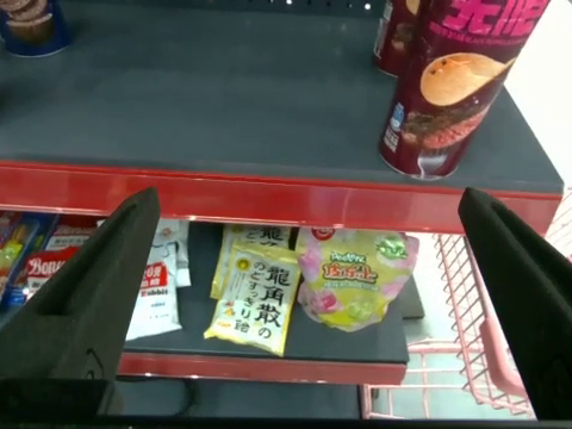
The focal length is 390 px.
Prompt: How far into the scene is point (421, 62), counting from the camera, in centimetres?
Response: 24.7cm

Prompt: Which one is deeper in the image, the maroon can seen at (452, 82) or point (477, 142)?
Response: point (477, 142)

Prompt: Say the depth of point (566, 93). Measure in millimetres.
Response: 2216mm

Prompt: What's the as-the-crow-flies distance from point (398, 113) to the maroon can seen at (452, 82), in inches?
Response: 1.7in

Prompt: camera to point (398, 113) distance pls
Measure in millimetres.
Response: 280mm

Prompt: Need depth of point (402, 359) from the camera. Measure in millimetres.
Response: 641mm

